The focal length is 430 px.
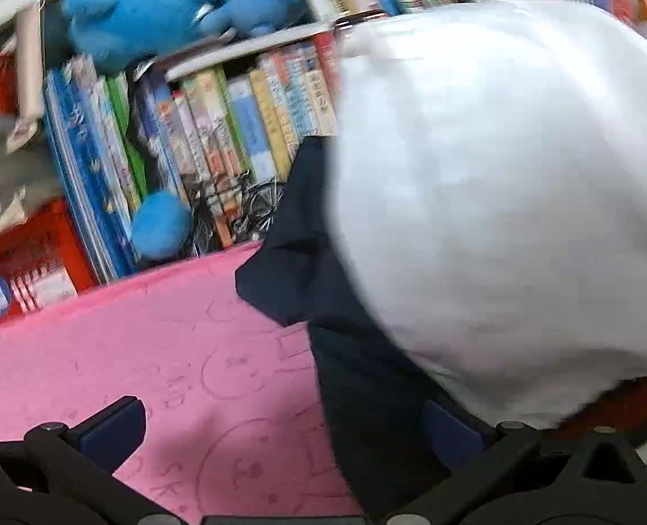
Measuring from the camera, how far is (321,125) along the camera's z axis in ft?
1.645

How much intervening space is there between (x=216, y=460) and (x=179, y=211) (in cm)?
32.9

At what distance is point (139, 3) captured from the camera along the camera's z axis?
0.396 metres

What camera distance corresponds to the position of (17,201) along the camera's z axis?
13.79 inches

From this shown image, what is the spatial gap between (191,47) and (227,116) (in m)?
0.097

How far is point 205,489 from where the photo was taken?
0.570 ft

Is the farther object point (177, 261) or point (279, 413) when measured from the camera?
point (177, 261)

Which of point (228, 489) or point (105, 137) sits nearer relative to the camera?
point (228, 489)

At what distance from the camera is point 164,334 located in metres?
0.326

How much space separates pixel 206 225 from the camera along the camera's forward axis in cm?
49.4

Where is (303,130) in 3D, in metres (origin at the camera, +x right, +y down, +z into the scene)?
(-0.023, -0.162, 0.505)

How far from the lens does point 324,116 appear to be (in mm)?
496

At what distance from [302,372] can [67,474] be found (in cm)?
18.7

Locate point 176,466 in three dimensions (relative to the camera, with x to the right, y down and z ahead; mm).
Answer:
(-74, 104, 190)

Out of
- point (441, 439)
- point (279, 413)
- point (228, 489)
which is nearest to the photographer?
point (441, 439)

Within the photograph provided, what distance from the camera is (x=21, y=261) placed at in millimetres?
436

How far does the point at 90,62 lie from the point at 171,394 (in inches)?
15.55

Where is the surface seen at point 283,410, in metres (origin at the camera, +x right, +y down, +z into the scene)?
(-0.021, 0.079, 0.219)

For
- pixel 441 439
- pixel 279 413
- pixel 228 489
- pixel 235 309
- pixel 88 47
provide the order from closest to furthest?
pixel 441 439
pixel 228 489
pixel 279 413
pixel 235 309
pixel 88 47

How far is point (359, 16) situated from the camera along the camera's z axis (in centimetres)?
48.4

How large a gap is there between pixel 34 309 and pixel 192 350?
12.55 inches

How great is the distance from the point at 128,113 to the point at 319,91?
8.99 inches

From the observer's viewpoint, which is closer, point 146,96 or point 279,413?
point 279,413
